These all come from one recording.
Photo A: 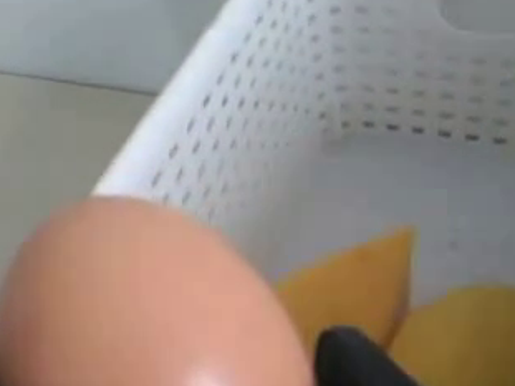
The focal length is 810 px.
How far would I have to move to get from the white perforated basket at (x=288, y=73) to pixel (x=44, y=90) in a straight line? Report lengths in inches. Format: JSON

{"estimate_in": 5.6}

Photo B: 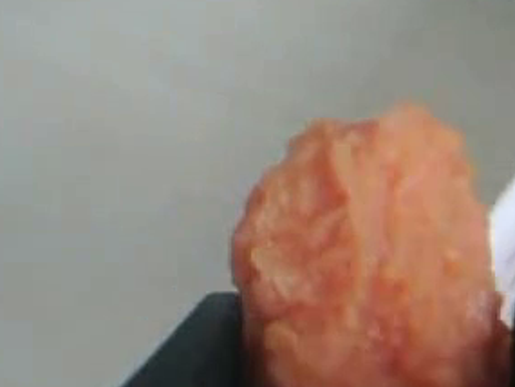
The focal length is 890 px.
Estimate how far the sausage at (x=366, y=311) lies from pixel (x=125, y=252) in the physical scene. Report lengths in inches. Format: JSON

{"estimate_in": 8.9}

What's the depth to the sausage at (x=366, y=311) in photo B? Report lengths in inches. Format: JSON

{"estimate_in": 3.9}

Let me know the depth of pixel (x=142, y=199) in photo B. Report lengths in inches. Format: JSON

{"estimate_in": 13.2}

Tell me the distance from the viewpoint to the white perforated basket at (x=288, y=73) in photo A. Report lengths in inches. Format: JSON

{"estimate_in": 10.6}

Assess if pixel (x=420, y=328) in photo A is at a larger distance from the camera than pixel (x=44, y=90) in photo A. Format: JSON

{"estimate": false}

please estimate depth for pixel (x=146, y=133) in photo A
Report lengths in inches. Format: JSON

{"estimate_in": 7.5}

